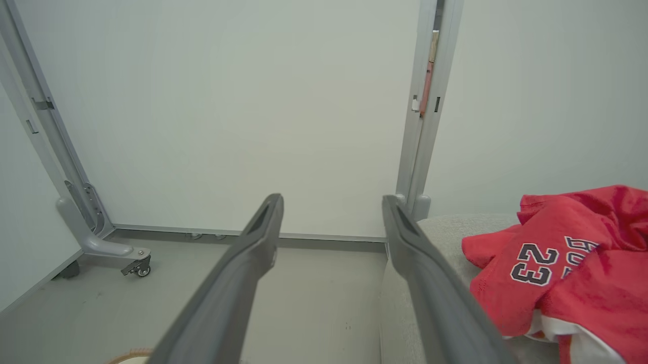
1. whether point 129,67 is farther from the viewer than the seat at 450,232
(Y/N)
Y
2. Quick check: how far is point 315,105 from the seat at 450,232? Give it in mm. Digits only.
408
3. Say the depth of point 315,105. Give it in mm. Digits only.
606
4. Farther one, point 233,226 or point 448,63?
point 233,226
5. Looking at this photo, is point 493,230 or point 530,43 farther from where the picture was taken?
point 530,43
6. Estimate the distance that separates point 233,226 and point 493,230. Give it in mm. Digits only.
698
